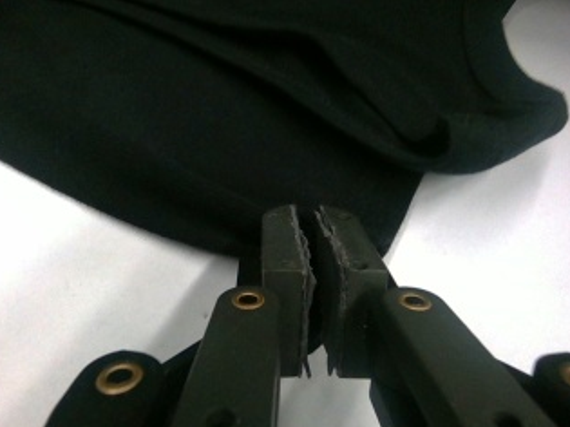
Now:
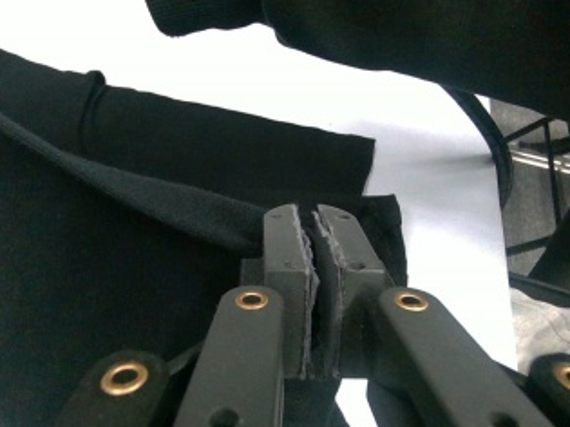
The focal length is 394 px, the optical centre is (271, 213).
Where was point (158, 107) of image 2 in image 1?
out of view
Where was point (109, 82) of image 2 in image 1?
out of view
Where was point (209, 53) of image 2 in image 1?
out of view
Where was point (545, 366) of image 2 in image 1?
on the gripper
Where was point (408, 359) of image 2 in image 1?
on the gripper
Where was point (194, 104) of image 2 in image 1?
out of view
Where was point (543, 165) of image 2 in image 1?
out of view
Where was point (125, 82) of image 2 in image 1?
out of view
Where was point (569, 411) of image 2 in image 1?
on the gripper
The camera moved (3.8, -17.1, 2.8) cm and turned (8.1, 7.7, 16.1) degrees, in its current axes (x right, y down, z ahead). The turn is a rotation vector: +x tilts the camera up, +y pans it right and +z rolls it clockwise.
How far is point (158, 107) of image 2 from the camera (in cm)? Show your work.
Same point in image 1: out of view, so can't triangulate
Depth ≈ 28.9 cm
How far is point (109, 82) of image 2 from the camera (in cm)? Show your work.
Same point in image 1: out of view, so can't triangulate
Depth ≈ 31.2 cm
